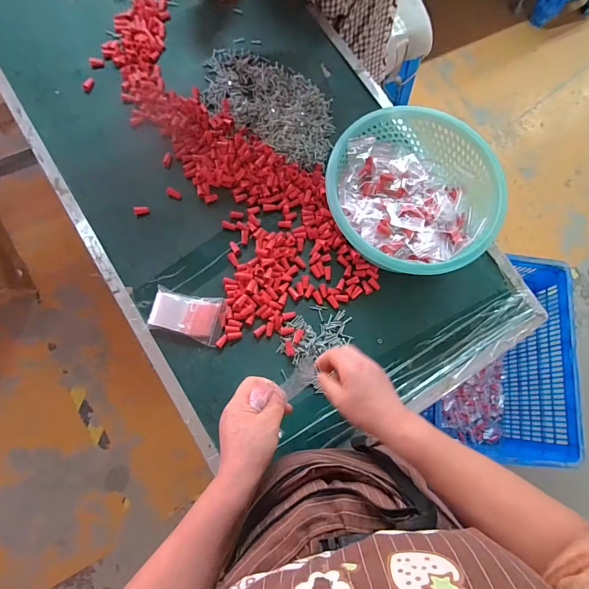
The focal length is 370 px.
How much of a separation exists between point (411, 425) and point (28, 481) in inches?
55.60

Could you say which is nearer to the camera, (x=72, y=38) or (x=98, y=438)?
(x=72, y=38)

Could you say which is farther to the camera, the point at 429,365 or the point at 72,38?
the point at 72,38

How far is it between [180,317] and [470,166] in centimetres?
53.3

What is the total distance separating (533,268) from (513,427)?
552 millimetres

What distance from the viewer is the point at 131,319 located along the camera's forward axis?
591mm

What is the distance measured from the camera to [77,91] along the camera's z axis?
71.2 cm

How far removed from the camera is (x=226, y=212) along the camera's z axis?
0.653m

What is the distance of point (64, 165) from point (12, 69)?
0.212 m

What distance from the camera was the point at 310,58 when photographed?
756mm

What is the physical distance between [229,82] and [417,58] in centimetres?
76.5

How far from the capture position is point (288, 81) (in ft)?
2.415

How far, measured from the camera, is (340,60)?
761mm

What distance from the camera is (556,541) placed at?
0.275 metres

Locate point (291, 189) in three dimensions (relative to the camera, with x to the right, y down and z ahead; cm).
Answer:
(-0.3, -17.6, 64.9)

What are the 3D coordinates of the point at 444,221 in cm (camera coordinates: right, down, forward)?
(23.9, -11.3, 58.2)

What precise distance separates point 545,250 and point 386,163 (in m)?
1.311

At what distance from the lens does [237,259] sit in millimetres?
627

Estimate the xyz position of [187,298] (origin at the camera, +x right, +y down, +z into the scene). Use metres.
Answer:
(-0.166, 0.010, 0.586)

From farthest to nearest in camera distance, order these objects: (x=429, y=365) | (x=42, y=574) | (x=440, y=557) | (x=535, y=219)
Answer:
(x=535, y=219) > (x=42, y=574) > (x=429, y=365) > (x=440, y=557)

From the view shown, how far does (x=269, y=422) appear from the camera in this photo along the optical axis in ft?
1.298

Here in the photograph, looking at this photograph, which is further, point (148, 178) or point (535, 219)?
point (535, 219)

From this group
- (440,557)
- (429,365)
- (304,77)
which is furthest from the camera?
(304,77)
